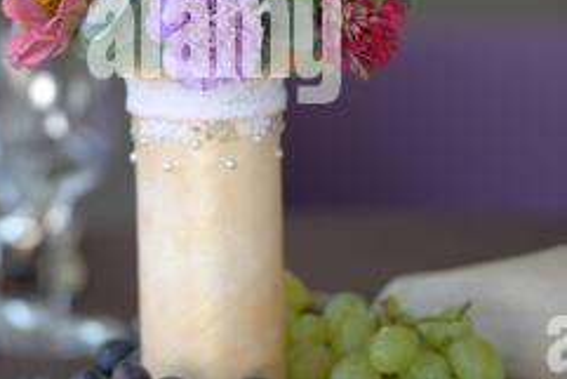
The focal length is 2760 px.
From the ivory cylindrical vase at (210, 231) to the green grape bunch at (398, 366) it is 0.12 m.
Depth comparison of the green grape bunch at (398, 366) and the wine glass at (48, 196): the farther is the wine glass.
